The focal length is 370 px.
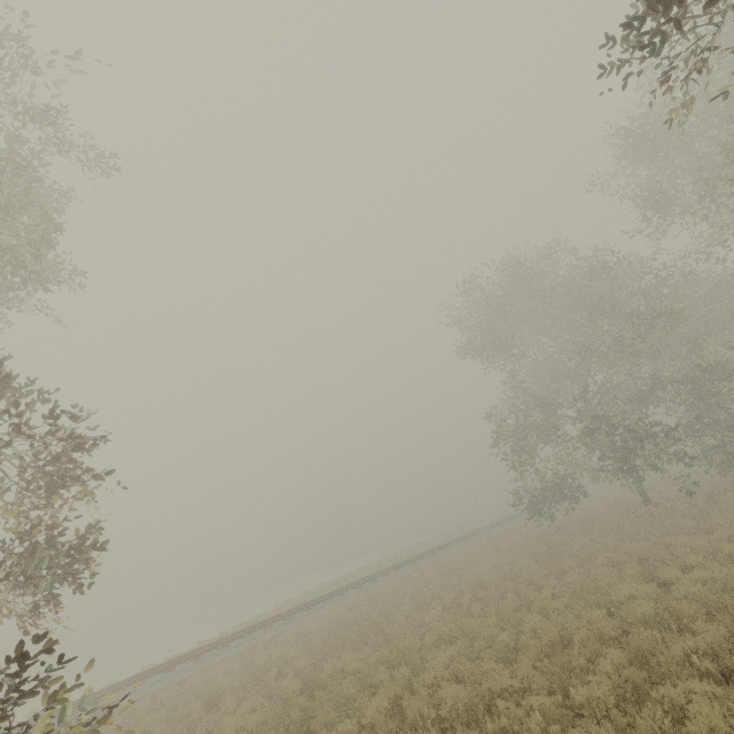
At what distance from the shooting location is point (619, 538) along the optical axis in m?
15.7

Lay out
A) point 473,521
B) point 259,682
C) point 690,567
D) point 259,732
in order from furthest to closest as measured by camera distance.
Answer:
point 473,521, point 259,682, point 690,567, point 259,732

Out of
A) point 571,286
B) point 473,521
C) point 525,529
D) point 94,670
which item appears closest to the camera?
point 571,286

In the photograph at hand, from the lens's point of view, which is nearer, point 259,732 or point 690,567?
point 259,732

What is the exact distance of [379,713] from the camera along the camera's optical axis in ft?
25.3

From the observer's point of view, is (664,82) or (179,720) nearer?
(664,82)

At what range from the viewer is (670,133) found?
1517 centimetres

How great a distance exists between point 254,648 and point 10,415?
692 inches

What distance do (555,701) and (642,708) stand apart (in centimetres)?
161

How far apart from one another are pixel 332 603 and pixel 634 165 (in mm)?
30699

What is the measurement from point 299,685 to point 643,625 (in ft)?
30.0

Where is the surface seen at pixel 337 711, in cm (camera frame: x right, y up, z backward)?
(-64, -751, -800)

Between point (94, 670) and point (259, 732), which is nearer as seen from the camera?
point (259, 732)

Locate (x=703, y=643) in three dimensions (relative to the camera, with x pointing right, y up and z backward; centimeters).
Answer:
(574, -473, -626)

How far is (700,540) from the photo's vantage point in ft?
37.8

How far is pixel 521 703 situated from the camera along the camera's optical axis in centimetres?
679

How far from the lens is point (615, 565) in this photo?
40.4ft

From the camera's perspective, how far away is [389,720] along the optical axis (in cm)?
725

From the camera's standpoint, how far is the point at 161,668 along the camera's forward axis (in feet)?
60.5

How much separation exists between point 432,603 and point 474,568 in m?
5.14

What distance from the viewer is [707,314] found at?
19469 millimetres
